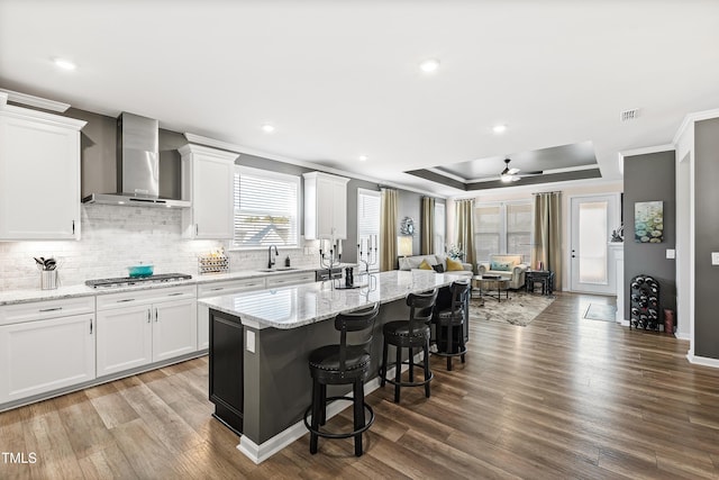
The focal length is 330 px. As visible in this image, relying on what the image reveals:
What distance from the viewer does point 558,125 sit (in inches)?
158

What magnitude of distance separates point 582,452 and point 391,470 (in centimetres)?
130

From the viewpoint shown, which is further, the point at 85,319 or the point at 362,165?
the point at 362,165

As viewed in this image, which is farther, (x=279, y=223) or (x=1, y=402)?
(x=279, y=223)

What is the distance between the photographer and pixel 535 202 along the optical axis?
8984 mm

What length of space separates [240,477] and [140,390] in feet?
5.81

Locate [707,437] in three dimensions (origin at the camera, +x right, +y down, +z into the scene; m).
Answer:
(2.50, 1.42, 2.38)

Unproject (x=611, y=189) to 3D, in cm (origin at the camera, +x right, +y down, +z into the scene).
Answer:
(614, -123, 805)

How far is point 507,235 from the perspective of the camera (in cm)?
959

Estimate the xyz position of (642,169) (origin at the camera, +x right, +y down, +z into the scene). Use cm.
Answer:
(436, -109, 511)

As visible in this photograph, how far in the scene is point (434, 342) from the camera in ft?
13.2

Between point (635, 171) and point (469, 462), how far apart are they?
533cm

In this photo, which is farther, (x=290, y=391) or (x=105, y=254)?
(x=105, y=254)

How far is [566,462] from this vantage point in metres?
2.11

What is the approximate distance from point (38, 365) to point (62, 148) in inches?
79.3

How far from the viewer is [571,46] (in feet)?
7.73

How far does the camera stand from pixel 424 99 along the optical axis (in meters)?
3.29

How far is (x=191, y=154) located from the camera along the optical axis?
4.17 meters

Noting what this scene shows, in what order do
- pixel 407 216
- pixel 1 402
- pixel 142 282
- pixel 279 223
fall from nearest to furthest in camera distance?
pixel 1 402
pixel 142 282
pixel 279 223
pixel 407 216

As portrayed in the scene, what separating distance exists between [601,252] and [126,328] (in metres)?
9.75

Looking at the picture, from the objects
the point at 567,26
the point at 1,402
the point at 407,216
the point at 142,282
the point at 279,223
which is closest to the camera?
the point at 567,26

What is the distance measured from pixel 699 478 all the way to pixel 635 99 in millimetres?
3164

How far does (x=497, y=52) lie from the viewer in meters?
2.44
